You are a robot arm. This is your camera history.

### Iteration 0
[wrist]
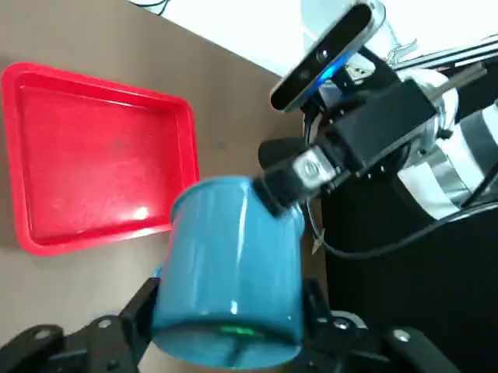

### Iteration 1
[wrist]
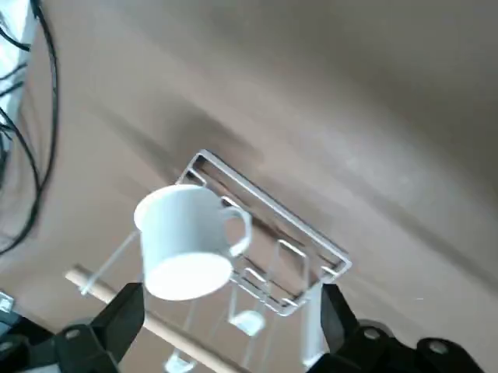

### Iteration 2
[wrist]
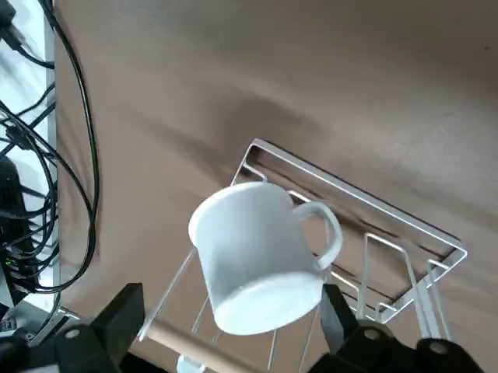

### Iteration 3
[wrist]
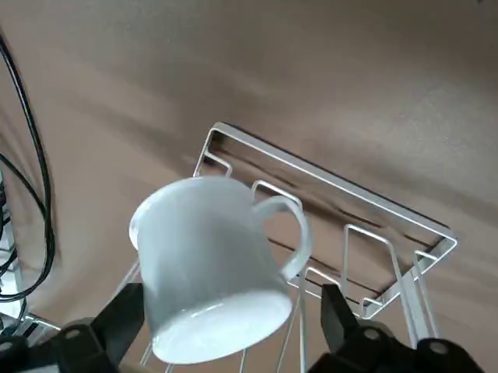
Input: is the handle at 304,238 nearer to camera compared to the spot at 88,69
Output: yes
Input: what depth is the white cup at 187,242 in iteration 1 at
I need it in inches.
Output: 8
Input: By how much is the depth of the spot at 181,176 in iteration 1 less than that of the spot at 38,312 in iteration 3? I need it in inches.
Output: 5
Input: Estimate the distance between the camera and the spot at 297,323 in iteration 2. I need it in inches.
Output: 16
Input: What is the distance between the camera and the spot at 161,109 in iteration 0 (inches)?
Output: 24
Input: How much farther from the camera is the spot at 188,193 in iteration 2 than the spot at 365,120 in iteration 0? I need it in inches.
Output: 6
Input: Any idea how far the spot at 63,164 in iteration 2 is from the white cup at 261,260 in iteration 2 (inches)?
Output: 13
